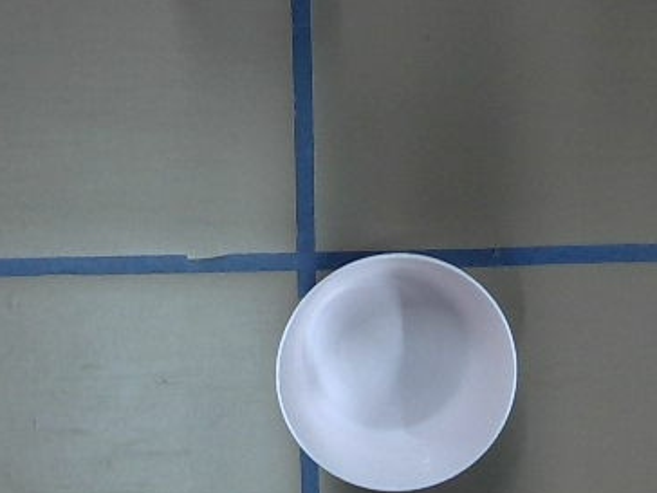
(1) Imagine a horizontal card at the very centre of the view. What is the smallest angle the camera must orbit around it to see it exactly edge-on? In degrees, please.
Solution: ~83°
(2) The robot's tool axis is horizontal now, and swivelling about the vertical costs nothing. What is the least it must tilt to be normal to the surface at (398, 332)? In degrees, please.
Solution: ~88°
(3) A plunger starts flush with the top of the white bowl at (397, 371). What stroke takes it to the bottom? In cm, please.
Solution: ~4 centimeters
